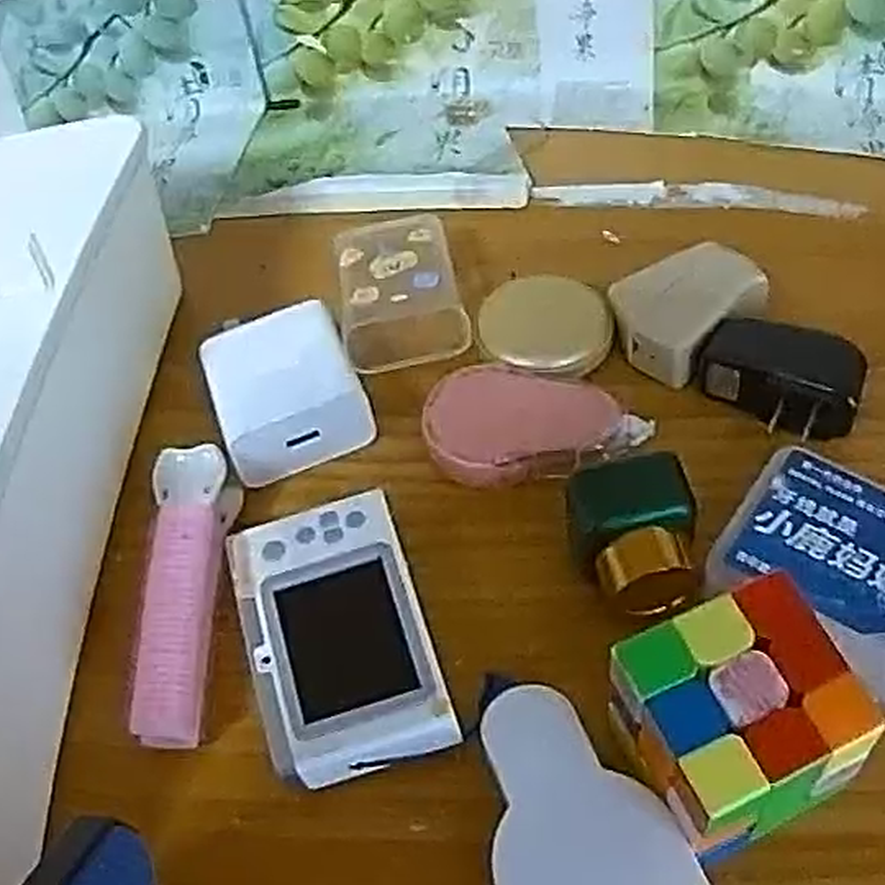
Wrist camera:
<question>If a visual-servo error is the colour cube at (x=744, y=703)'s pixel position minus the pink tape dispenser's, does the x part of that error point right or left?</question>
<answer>right</answer>
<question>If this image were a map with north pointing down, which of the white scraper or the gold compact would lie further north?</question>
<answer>the white scraper</answer>
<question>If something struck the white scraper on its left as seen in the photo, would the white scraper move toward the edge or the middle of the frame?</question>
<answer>the edge</answer>
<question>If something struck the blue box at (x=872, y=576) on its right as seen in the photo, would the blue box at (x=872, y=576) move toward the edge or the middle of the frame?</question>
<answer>the middle</answer>
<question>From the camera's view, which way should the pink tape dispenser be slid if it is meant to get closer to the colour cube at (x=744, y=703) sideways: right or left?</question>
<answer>right</answer>
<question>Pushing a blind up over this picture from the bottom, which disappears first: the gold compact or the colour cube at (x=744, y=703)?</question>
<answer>the colour cube</answer>
